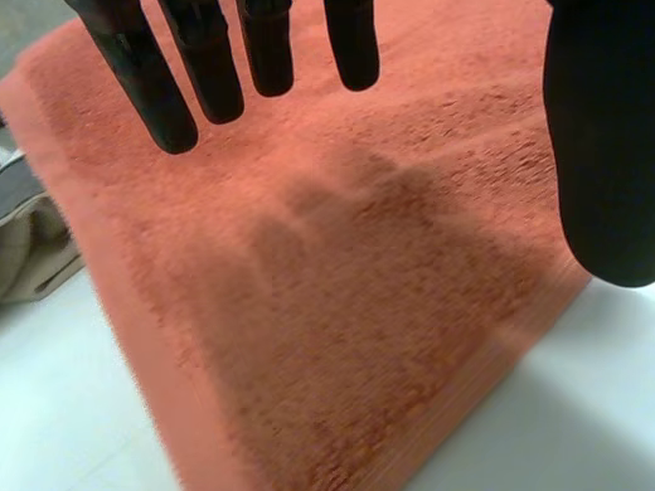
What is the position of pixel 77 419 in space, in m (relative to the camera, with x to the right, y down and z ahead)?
(-0.094, 0.066, 0.193)

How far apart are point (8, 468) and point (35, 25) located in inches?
20.94

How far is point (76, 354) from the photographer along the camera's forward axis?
0.226 metres

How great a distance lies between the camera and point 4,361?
0.813ft

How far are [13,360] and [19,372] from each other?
0.013 metres

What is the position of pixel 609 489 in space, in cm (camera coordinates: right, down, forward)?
(6.1, 5.3, 10.4)

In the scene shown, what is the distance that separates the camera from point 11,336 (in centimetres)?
26.4

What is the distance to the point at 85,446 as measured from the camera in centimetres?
18.1

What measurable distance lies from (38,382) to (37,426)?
0.089 ft

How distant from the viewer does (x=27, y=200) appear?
0.879 ft

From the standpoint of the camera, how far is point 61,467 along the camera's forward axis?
0.179 meters

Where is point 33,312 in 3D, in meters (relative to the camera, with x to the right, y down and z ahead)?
(-0.157, 0.036, 0.273)

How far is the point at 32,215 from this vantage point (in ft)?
0.917

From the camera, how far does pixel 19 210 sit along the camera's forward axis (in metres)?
0.270

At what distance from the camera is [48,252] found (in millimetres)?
286
